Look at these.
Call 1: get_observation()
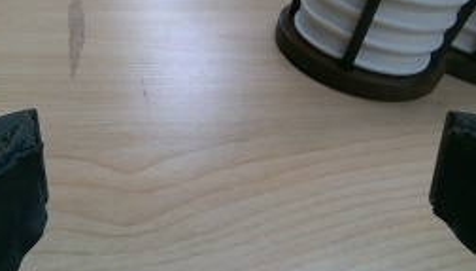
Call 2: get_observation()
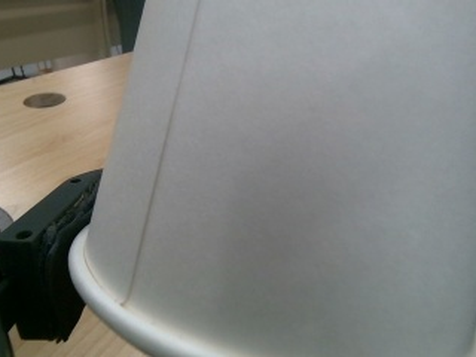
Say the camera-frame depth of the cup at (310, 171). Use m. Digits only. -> 0.048
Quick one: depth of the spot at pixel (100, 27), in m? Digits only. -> 1.515
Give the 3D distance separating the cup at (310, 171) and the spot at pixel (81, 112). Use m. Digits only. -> 0.394
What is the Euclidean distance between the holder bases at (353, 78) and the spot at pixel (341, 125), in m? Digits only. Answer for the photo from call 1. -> 0.033
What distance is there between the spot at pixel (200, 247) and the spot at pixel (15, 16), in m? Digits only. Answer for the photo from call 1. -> 0.185
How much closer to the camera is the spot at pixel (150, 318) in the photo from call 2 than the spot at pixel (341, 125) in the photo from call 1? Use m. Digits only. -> 0.165
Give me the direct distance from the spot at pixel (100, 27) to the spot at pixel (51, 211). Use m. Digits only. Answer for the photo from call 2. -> 1.733
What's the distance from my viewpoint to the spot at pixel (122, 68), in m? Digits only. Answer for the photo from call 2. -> 0.514
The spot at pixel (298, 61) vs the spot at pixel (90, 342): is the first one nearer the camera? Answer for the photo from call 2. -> Yep
